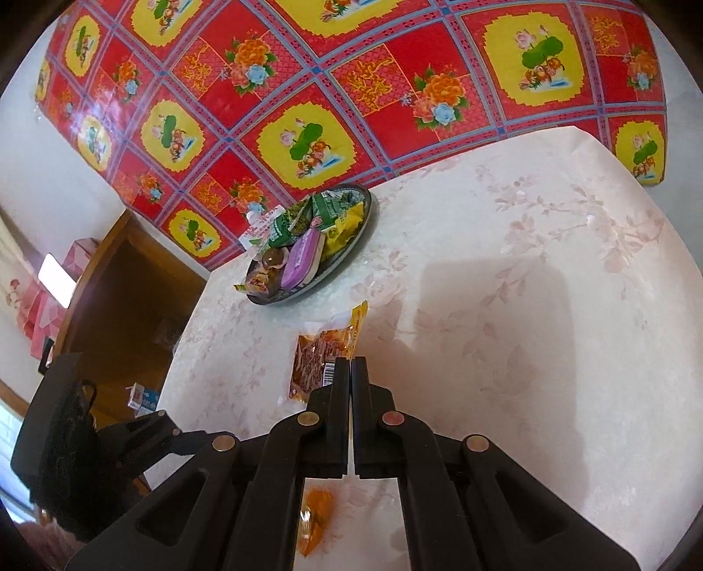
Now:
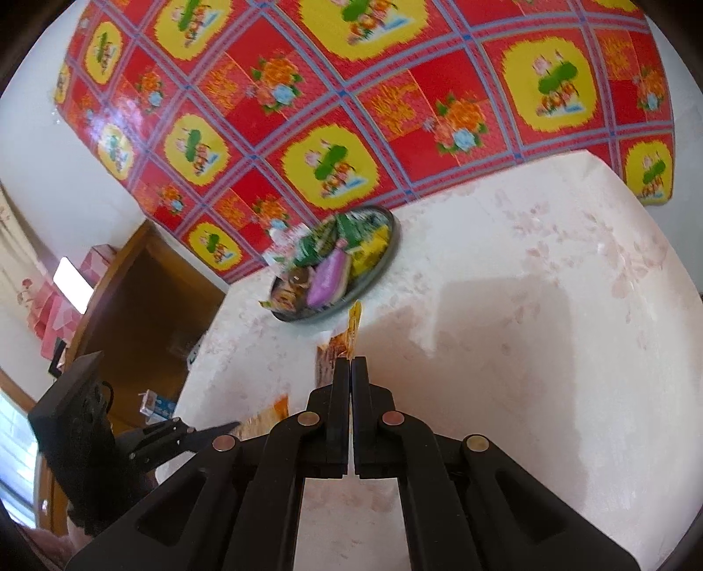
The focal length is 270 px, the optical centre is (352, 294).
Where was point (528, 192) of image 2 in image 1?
[512, 165]
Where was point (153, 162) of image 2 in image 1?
[131, 151]
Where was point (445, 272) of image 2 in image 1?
[423, 247]
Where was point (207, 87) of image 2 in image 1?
[181, 72]
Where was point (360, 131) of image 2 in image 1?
[336, 108]
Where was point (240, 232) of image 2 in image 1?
[218, 217]
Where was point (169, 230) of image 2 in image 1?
[149, 219]
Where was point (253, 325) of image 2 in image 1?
[231, 310]
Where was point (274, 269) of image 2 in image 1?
[251, 252]
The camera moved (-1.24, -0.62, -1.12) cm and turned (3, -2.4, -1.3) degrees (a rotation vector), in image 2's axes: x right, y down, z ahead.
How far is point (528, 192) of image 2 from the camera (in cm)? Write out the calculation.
Match in image 1: (512, 165)
Lens distortion: too large to triangulate
Depth by eye ≈ 20.0 cm
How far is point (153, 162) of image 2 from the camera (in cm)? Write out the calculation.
Match in image 1: (131, 151)
Lens distortion: too large to triangulate
Depth by eye ≈ 31.9 cm
